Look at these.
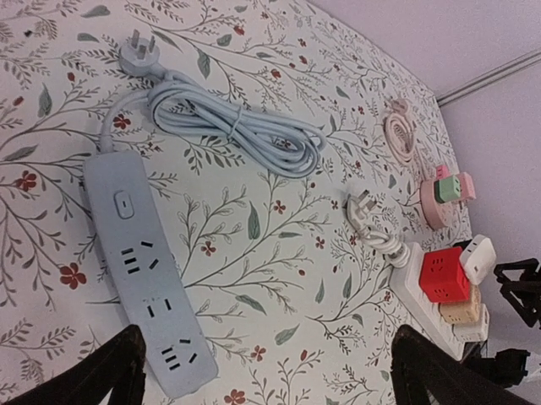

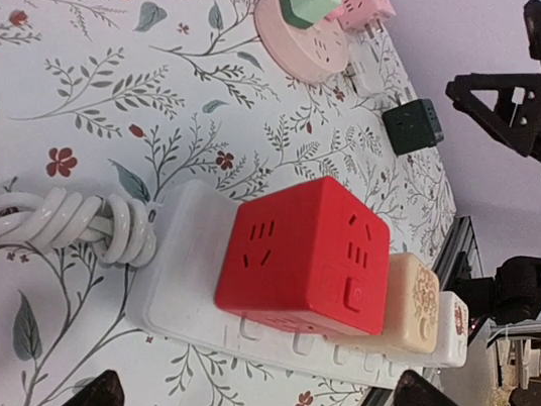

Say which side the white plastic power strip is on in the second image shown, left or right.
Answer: left
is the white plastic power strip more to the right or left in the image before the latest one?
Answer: right
